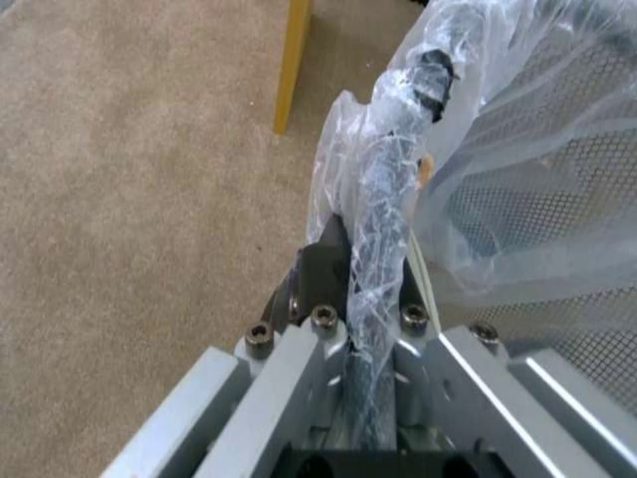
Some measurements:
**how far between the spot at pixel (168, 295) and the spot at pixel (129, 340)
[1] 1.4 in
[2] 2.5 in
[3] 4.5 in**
2

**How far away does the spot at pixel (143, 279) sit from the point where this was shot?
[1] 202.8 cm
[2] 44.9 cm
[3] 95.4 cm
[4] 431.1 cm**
2

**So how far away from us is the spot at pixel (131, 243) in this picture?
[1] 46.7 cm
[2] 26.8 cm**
1

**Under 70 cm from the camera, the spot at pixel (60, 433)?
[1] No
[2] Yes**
2

